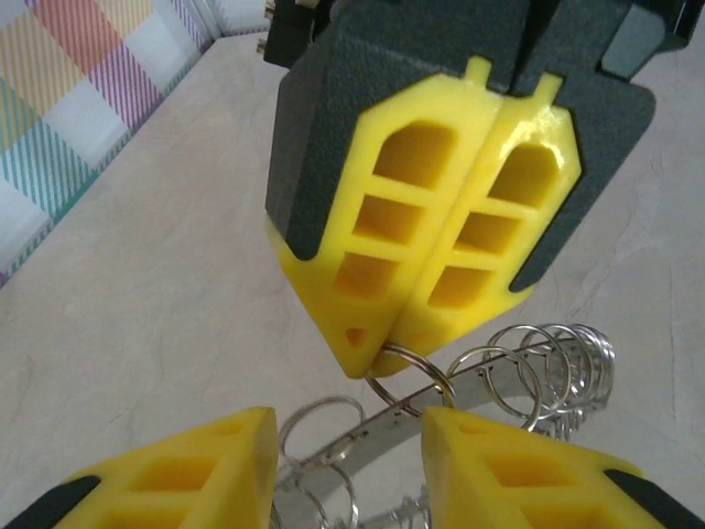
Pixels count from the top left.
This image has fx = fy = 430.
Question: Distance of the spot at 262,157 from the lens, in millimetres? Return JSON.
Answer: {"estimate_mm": 476}

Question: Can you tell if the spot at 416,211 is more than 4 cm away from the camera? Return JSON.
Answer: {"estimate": true}

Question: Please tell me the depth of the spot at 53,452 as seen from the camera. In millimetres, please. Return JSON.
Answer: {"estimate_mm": 323}

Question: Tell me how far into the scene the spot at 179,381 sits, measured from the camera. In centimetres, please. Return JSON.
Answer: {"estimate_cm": 32.9}

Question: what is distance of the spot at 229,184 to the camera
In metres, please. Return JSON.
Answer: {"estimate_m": 0.463}

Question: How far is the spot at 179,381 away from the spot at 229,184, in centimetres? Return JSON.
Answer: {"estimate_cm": 22.1}

